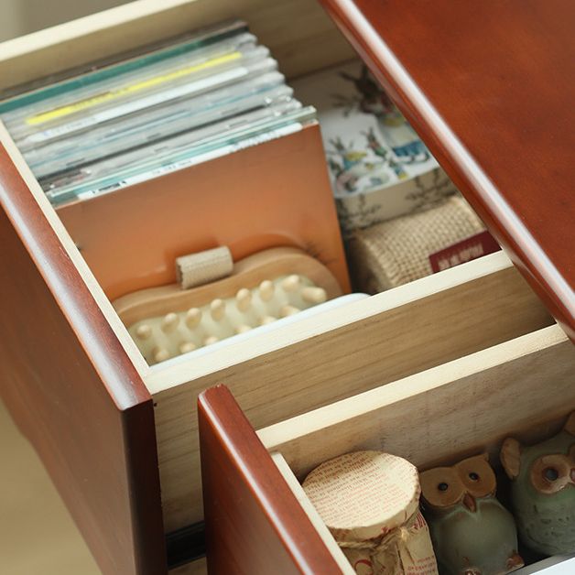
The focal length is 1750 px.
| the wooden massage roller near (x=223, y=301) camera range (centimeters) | 98.8 |
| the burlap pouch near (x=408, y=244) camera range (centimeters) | 103.5 |
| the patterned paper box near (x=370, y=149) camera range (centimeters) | 108.6 |
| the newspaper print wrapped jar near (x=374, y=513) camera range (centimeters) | 76.9 |
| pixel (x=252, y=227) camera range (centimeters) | 101.3 |
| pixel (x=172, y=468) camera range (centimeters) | 84.8 |
